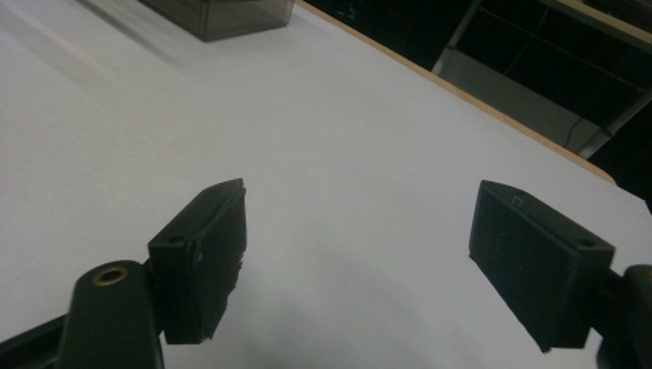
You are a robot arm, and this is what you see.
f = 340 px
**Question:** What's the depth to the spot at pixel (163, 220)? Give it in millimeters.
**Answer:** About 158 mm from the camera.

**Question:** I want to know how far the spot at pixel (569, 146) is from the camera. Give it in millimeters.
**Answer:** I'd estimate 1480 mm.

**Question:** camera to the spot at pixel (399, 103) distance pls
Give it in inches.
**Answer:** Maybe 13.4 in.

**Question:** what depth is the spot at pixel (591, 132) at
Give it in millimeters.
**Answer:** Approximately 1413 mm.

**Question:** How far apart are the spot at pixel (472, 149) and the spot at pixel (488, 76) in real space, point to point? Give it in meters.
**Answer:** That's roughly 1.450 m.

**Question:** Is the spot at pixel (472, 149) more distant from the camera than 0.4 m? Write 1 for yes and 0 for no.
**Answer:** 0

